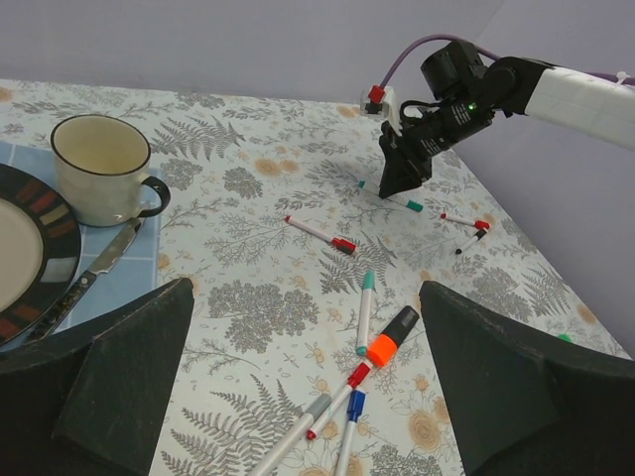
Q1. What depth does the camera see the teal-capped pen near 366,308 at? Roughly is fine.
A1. 49 cm

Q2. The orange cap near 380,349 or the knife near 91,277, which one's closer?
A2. the knife

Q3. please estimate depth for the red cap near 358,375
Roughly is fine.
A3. 42 cm

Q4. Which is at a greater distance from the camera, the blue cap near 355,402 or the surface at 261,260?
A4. the surface at 261,260

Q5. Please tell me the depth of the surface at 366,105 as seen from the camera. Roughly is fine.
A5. 54 cm

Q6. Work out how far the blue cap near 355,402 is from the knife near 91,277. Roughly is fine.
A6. 30 cm

